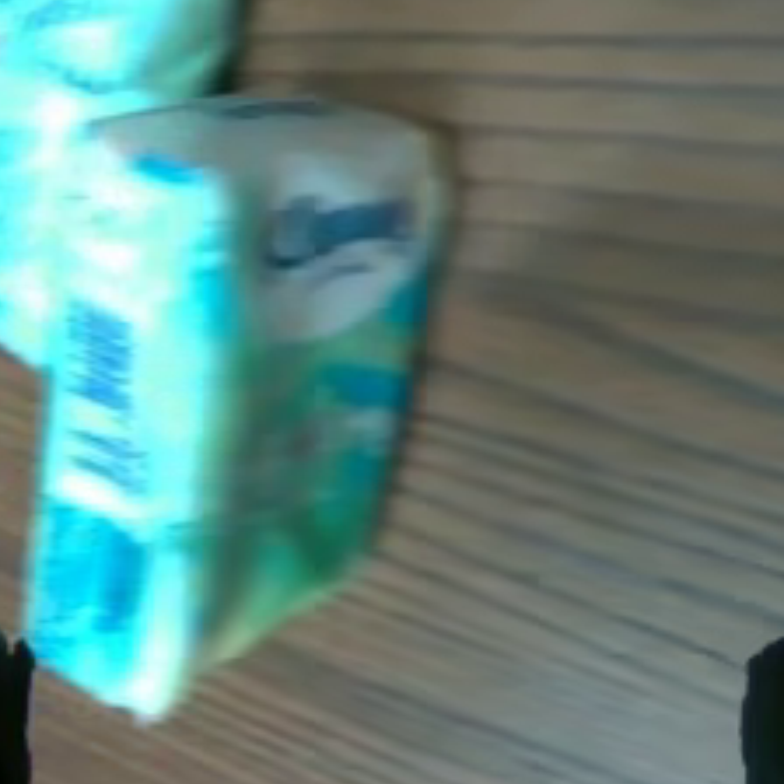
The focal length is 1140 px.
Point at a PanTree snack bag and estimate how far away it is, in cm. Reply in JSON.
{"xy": [253, 215], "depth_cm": 12.6}
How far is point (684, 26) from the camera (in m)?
0.15
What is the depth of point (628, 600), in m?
0.17
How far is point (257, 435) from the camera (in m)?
0.14
